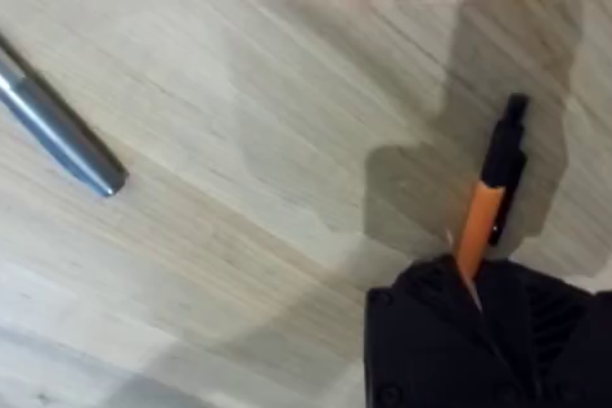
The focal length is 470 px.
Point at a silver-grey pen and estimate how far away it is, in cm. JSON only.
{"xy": [41, 110], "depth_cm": 15.2}
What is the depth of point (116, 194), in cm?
18.3
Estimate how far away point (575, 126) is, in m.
0.164
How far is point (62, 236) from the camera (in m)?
0.197
